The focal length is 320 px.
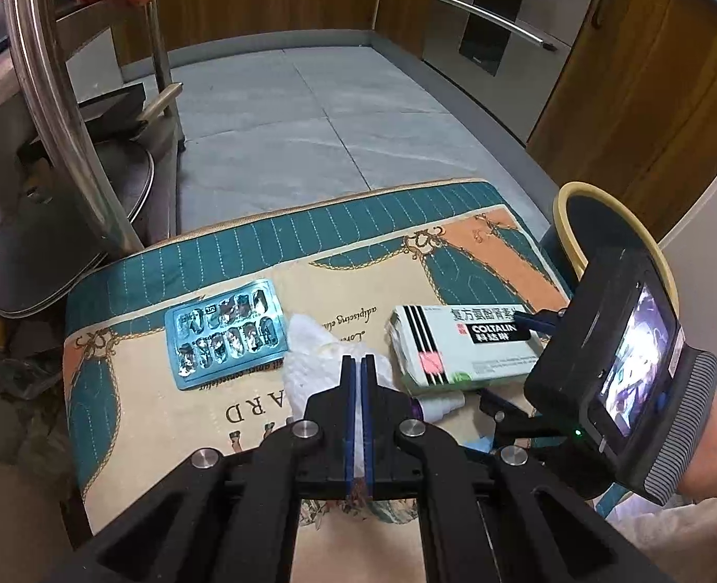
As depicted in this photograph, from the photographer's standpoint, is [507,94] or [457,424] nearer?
[457,424]

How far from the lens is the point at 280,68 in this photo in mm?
1016

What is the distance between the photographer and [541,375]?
0.108 m

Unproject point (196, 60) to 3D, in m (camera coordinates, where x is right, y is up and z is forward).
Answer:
(-0.727, 1.038, 1.028)

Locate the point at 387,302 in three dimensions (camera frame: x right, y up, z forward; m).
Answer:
(0.025, -0.009, 0.274)

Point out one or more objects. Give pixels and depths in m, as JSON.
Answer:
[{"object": "silver-blue blister pack", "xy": [226, 333], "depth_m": 0.227}, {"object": "crumpled white tissue", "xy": [315, 356], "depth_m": 0.153}]

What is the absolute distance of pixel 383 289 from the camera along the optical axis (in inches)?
10.99

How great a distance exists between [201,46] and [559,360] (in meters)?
1.601

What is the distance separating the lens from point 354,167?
2.356ft

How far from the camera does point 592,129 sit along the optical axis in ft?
1.637

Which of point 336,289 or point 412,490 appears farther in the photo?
point 336,289

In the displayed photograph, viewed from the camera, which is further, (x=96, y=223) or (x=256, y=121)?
(x=256, y=121)

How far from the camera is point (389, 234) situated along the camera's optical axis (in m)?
0.308

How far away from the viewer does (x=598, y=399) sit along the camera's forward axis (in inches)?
3.55

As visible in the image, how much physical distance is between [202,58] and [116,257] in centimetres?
136.5

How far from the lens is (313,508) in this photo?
0.591 ft

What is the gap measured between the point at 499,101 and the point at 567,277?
2.250 ft

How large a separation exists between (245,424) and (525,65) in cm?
93.2
